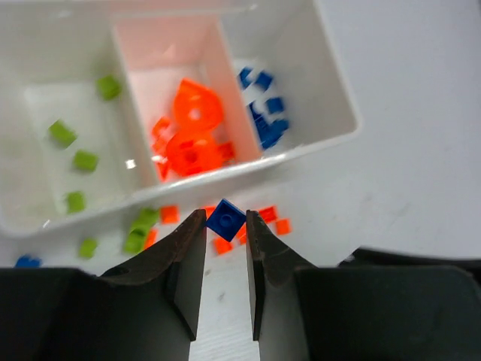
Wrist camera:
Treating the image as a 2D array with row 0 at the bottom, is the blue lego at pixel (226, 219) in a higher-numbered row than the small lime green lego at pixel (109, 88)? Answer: no
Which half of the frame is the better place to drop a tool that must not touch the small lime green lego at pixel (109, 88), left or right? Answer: right
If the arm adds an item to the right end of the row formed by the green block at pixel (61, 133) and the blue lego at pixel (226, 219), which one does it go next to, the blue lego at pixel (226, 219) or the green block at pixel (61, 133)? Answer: the blue lego
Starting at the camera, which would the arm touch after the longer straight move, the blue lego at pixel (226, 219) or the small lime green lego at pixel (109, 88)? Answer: the small lime green lego
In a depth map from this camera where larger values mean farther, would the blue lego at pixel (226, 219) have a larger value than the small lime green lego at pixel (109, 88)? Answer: no
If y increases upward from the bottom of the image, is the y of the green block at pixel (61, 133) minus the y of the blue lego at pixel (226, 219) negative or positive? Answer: positive
